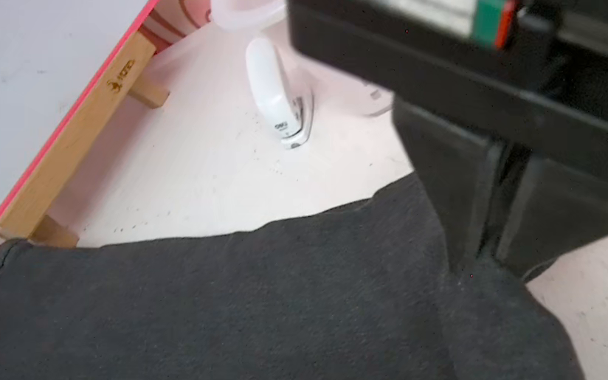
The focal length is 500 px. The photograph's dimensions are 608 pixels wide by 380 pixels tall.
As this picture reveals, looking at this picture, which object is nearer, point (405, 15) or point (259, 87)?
point (405, 15)

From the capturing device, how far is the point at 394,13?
0.081 meters

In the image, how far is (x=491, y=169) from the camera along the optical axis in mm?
94

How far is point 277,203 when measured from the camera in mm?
346

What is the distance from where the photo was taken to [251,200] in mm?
363

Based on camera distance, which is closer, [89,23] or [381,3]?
[381,3]

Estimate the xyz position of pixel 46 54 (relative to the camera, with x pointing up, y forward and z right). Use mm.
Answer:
(95, 484, -191)

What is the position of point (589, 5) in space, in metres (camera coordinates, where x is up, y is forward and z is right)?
(0.024, 0.062, 0.038)

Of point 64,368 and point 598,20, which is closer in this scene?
point 598,20

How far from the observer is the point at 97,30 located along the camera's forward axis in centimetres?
51.4

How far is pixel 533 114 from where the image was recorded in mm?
78

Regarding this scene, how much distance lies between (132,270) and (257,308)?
11.1 centimetres

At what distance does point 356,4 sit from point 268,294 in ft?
0.659

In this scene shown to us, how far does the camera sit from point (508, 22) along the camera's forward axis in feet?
0.234

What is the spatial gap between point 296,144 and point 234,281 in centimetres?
11.9

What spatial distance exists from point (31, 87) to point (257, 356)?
320 millimetres

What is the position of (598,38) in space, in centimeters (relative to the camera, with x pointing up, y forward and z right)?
(2.1, 6.5, 4.2)

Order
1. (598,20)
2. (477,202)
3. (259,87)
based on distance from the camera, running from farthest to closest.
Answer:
(259,87)
(477,202)
(598,20)

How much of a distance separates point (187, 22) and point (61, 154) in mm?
220

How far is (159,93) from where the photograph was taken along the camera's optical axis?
0.532 m

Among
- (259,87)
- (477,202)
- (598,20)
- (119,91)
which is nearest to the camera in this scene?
(598,20)

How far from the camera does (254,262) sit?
0.288 m

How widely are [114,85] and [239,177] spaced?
163mm
